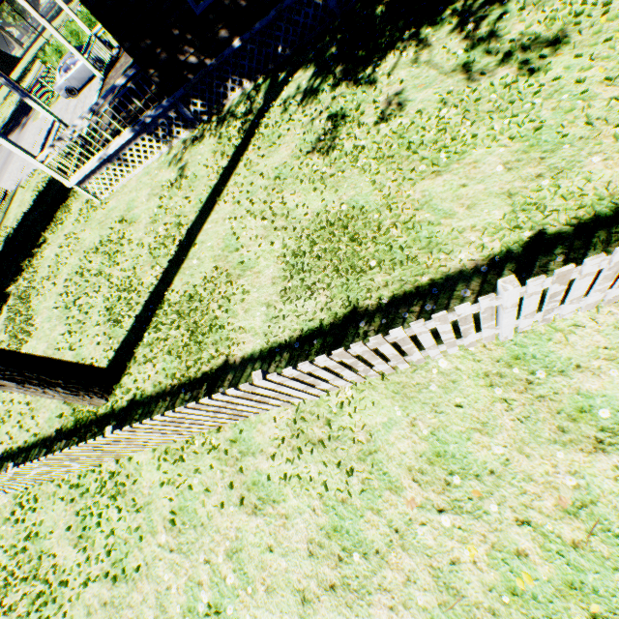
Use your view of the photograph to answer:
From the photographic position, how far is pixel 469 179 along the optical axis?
458 centimetres

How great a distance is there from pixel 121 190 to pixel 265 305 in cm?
911

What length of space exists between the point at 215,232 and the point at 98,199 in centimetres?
744

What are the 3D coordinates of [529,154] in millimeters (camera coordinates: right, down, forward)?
(3044, -2147, 4281)

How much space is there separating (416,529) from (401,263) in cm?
328

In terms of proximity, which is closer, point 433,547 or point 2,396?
point 433,547

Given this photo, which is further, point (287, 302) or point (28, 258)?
point (28, 258)

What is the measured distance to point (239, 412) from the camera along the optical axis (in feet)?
14.2

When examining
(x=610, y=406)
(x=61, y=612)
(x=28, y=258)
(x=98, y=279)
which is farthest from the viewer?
(x=28, y=258)

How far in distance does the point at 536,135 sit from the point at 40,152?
45.0 feet

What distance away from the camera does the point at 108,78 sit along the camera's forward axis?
47.1ft

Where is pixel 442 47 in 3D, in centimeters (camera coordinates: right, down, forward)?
(251, -494, 585)

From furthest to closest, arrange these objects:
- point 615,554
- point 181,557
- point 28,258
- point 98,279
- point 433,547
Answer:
point 28,258 → point 98,279 → point 181,557 → point 433,547 → point 615,554

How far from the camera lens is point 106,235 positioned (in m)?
10.0

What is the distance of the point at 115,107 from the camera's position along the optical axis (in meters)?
11.9

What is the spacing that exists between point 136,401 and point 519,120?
325 inches

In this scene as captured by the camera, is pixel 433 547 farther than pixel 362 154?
No

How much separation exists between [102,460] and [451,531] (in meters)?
5.77

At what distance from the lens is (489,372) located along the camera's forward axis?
3.53 metres

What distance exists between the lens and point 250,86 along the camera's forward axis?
9.20 meters

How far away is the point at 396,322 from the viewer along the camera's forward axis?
13.9ft

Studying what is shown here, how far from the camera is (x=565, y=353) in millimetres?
3271

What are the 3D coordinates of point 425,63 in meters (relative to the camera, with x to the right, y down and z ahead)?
(2.23, -4.75, 5.97)
